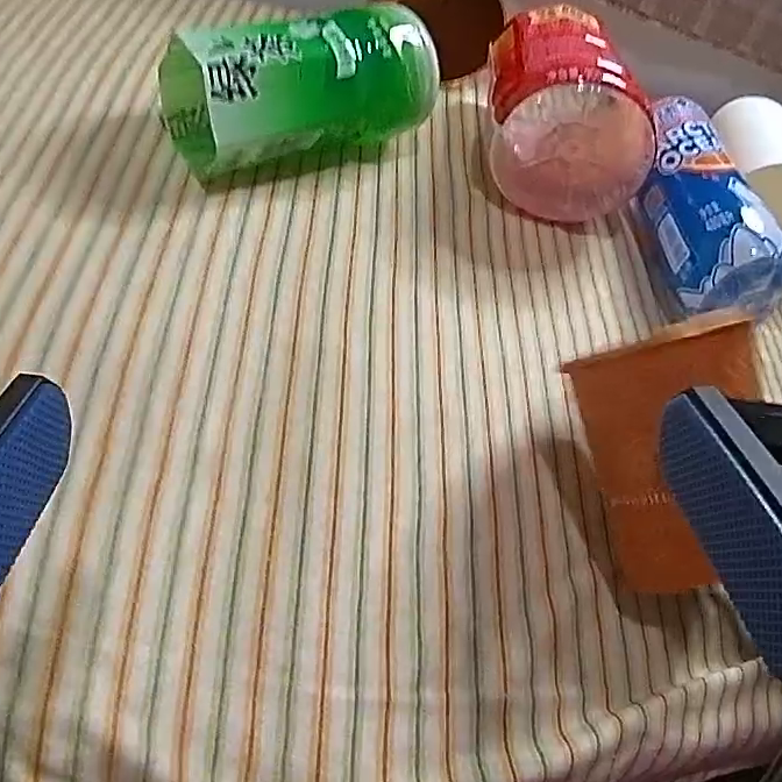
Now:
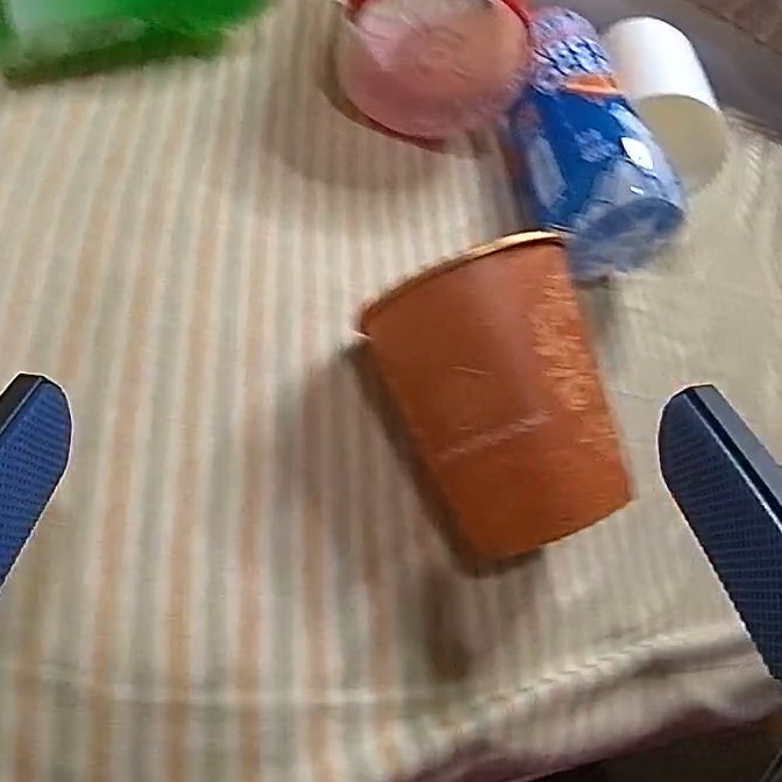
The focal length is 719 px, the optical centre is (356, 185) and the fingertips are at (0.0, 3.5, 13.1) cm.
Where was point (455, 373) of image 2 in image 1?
[635, 436]
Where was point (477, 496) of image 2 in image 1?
[642, 536]
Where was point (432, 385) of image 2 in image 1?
[613, 445]
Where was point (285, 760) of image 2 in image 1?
[476, 749]
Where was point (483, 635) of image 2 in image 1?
[643, 643]
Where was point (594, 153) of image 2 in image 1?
[715, 223]
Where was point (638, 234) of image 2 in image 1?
[757, 291]
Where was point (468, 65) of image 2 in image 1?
[600, 155]
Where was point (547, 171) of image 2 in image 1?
[675, 243]
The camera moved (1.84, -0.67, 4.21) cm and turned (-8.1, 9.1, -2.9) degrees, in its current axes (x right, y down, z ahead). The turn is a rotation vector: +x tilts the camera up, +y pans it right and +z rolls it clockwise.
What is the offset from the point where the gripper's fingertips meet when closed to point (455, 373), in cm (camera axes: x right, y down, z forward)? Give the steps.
In image 1: (635, 436)
Lens distortion: too large to triangulate
Depth by eye ≈ 19.1 cm
Right of the camera ≈ 2.7 cm
Down from the camera ≈ 5.2 cm
From the fingertips = (right, down, depth) - fingertips = (2.7, 5.2, 19.1) - (0.0, 3.5, 13.1) = (2.7, 1.7, 6.0) cm
Between the fingers? no
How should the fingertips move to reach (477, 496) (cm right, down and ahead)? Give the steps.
In image 1: (642, 536)
Lens distortion: too large to triangulate
Depth by eye ≈ 18.5 cm
Right of the camera ≈ 3.4 cm
Down from the camera ≈ 8.7 cm
From the fingertips = (right, down, depth) - fingertips = (3.4, 8.7, 18.5) - (0.0, 3.5, 13.1) = (3.4, 5.2, 5.4) cm
Between the fingers? no
